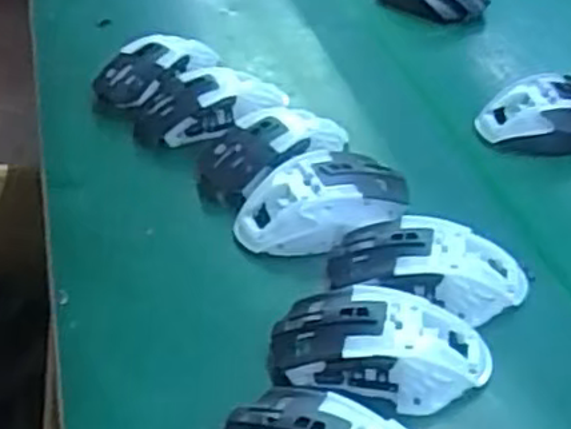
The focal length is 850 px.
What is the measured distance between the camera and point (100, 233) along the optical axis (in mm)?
570

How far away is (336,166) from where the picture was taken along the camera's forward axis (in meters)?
0.56

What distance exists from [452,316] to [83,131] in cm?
34.4

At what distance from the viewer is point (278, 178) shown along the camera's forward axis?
553mm

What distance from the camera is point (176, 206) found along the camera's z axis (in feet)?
1.93

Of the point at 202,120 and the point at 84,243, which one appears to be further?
the point at 202,120

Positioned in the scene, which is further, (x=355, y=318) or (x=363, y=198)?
(x=363, y=198)

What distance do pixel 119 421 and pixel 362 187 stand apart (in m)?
0.21

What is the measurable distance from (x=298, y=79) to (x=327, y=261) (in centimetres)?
25.7

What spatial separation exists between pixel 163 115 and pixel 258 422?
11.64 inches

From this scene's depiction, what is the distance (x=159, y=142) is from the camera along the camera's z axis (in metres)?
0.64

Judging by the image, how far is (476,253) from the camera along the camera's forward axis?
0.50 meters

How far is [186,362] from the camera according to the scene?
479 millimetres

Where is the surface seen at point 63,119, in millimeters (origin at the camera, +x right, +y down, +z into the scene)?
(-177, -76, 684)

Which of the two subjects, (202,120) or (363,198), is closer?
(363,198)

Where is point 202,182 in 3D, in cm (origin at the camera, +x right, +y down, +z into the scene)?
(-5.9, -2.3, 60.1)

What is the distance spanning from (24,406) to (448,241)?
14.74 inches

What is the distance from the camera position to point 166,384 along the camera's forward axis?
0.47 meters

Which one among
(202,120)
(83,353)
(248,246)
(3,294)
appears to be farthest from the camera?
(3,294)

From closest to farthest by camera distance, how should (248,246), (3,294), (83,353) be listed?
(83,353) → (248,246) → (3,294)

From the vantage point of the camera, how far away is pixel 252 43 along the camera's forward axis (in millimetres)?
766

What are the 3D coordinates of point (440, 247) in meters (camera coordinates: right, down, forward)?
(0.090, 0.019, 0.489)

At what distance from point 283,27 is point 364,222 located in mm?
291
